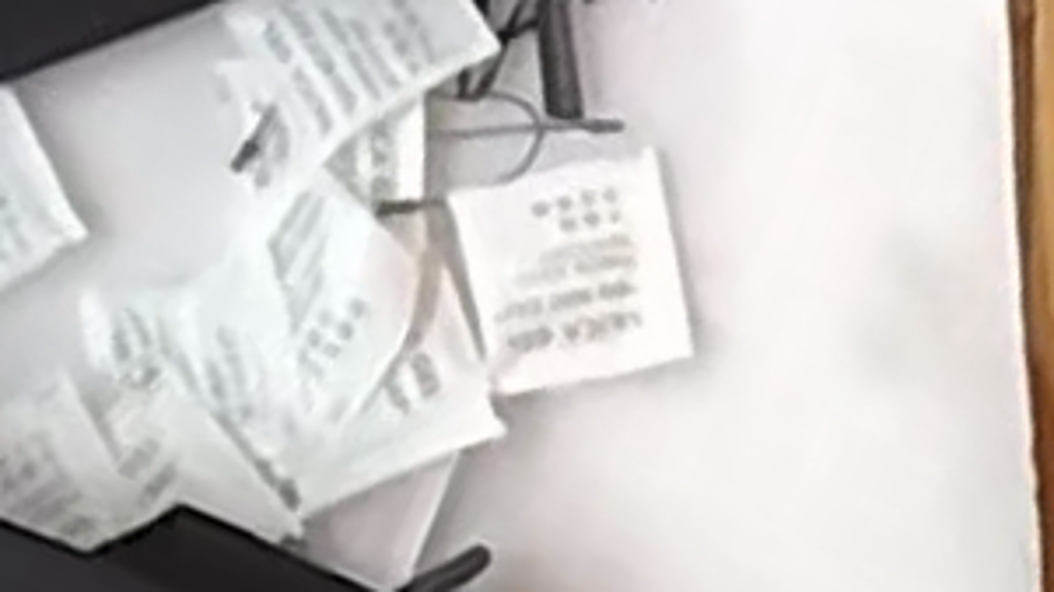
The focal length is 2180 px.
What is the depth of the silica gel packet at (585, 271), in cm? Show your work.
Edges: (546, 163), (596, 386)
True size: about 4.3 cm
Size in the image = sqrt((596 - 546)^2 + (386 - 163)^2) = 229 px
Distance = focal length * true size / size in the image = 2180 * 4.3 / 229 = 40.9 cm
